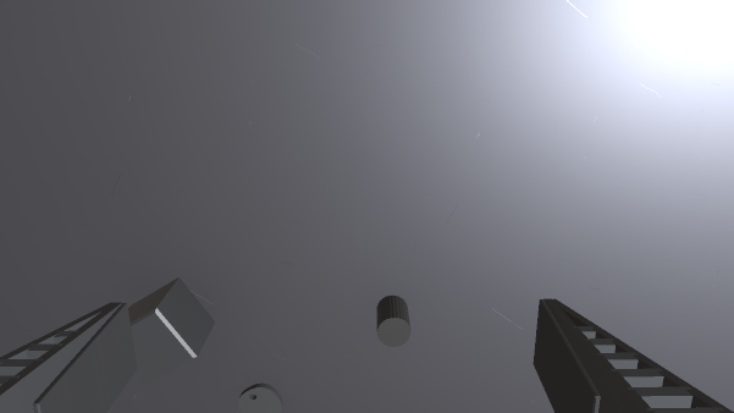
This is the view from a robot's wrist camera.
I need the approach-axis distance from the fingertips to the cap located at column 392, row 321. approximately 11.7 cm
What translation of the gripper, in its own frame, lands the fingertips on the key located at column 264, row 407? left 5.5 cm, down 14.0 cm, forward 13.3 cm
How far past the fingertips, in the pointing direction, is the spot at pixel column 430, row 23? approximately 14.0 cm
